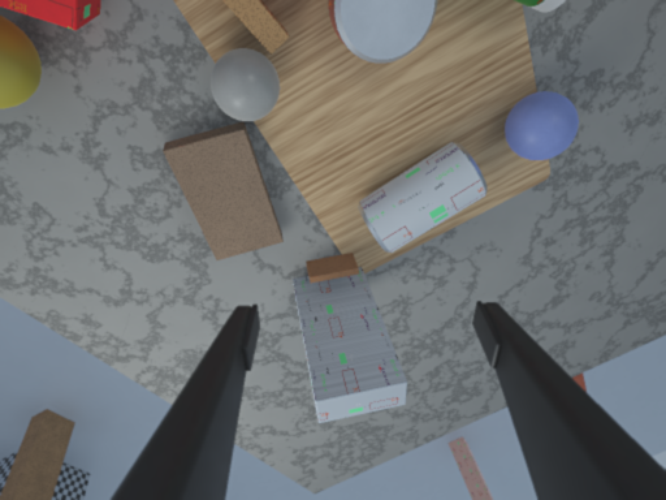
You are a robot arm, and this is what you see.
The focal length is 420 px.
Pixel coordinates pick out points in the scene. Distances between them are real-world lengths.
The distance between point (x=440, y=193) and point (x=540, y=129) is 10.8 centimeters.
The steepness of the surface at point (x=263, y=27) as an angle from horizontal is 0 degrees.
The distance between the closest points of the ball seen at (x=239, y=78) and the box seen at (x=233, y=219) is 1.4 centimeters.
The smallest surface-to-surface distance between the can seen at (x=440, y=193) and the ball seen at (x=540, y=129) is 4.3 centimeters.
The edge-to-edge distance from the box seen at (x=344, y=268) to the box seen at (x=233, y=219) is 5.2 centimeters.
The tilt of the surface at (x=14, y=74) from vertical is 39 degrees.
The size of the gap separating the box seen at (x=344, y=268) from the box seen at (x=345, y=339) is 1.5 centimeters.
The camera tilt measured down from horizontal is 51 degrees.
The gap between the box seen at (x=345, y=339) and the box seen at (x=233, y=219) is 7.0 centimeters.
